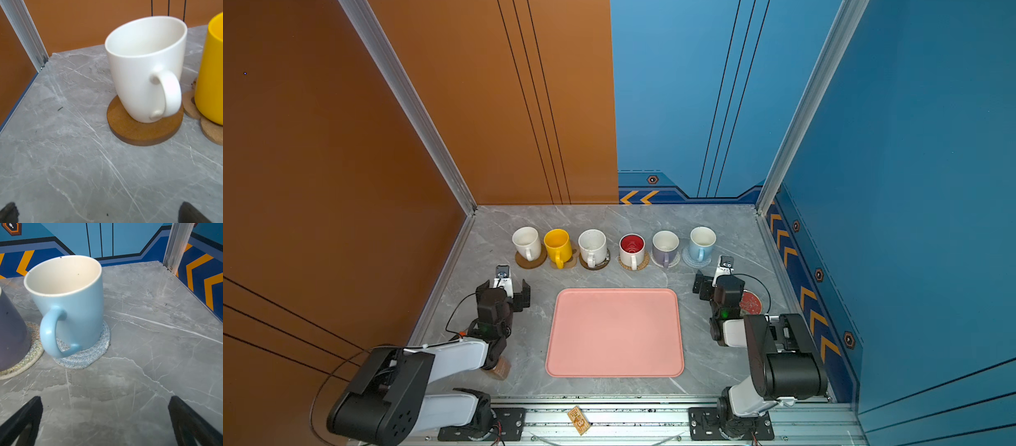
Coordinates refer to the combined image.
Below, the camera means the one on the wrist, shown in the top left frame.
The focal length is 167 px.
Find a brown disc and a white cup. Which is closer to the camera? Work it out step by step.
Brown disc: at (139, 131), depth ≈ 22.4 cm
White cup: at (144, 69), depth ≈ 15.7 cm
Depths: 15.7 < 22.4
Closer: white cup
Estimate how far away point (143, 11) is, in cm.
41.3
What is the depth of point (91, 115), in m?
0.28
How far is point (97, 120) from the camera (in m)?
0.27
